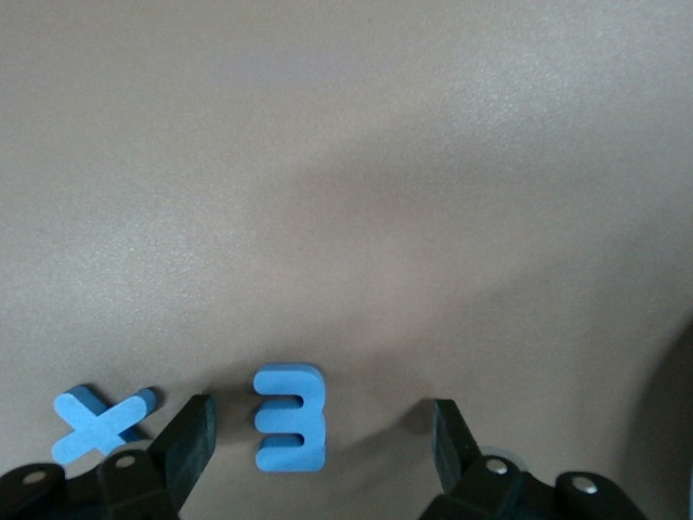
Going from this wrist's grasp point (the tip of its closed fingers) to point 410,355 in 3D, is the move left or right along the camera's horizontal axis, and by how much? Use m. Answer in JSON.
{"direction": "right", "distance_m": 0.032}

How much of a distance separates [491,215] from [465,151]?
2.3 centimetres

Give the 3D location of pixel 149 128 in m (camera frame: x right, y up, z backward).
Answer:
(-0.067, 0.046, -0.139)

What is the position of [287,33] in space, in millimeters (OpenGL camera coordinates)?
(-20, 76, -137)

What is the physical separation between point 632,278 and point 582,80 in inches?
2.78

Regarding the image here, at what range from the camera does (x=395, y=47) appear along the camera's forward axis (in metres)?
0.138

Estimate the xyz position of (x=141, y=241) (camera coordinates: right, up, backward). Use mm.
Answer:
(-72, 8, -143)

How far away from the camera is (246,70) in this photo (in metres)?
0.138

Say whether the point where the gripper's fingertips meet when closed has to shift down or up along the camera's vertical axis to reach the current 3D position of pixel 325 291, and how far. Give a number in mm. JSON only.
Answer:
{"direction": "up", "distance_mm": 53}

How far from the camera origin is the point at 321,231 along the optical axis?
144 mm

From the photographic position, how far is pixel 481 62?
13.8 centimetres

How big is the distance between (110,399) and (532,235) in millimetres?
160

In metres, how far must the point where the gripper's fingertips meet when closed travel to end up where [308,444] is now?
0.021

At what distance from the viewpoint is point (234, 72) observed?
138 millimetres

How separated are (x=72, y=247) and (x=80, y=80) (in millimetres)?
56

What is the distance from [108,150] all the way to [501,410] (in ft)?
0.539

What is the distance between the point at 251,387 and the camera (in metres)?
0.149

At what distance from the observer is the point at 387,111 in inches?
5.50

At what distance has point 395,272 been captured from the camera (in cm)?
14.6

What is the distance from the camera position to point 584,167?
143mm

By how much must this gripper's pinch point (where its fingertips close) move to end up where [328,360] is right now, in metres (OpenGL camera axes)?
(0.003, 0.028, 0.016)

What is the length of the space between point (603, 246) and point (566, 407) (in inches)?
2.35
